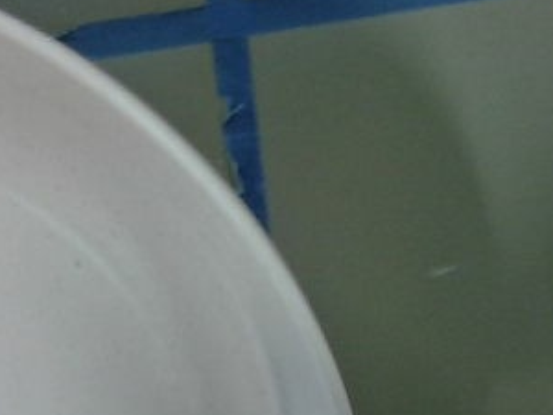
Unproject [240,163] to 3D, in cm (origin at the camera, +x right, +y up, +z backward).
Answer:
(-1.0, 1.2, -23.4)

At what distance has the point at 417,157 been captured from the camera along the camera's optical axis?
225 mm

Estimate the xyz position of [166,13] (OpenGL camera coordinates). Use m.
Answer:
(-0.029, 0.052, -0.231)

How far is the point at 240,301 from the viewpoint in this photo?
163 mm

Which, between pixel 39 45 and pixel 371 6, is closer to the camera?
pixel 39 45

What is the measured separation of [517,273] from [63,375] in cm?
11.9

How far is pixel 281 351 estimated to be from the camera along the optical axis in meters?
0.162

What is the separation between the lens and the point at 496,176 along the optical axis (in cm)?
22.2

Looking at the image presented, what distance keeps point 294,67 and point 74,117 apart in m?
0.082

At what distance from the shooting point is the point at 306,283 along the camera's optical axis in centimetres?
23.6

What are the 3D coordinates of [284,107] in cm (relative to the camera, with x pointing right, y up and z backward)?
(0.2, 2.7, -22.9)

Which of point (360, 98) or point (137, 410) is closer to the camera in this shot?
point (137, 410)

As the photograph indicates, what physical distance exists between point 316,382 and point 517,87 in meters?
0.101

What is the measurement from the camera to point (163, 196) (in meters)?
0.162

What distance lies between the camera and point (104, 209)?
0.168 m

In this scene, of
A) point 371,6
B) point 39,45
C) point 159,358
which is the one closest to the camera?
point 39,45

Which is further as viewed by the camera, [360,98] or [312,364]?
[360,98]

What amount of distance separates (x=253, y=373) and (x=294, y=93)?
89 mm

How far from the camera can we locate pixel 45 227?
173 millimetres

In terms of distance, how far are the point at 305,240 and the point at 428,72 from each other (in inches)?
2.19

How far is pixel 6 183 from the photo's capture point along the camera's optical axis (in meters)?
0.171

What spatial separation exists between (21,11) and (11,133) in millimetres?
85

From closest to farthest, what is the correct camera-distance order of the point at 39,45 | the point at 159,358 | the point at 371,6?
the point at 39,45
the point at 159,358
the point at 371,6
